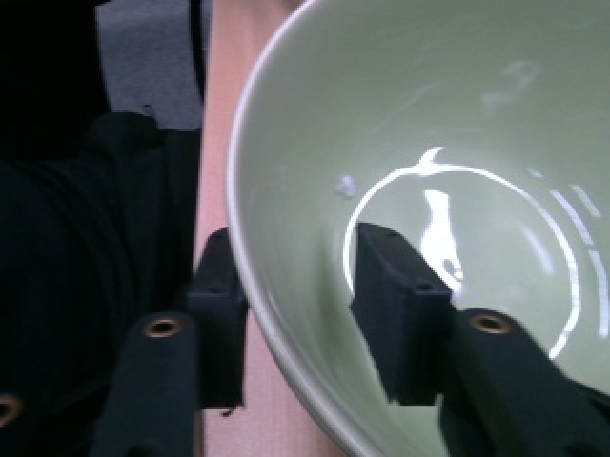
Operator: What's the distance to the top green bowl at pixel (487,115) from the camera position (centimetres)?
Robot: The top green bowl at pixel (487,115) sits about 16.8 cm away.
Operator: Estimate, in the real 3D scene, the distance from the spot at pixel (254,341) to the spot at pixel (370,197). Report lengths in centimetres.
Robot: Roughly 7.6 cm in a straight line.
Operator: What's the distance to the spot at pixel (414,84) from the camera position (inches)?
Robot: About 6.1 in.
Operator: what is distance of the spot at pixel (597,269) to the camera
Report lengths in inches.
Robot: It's roughly 6.3 in from the lens.
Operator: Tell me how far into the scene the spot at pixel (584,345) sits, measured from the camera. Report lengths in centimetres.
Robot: That's 14.8 cm.
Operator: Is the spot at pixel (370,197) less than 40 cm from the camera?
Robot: yes
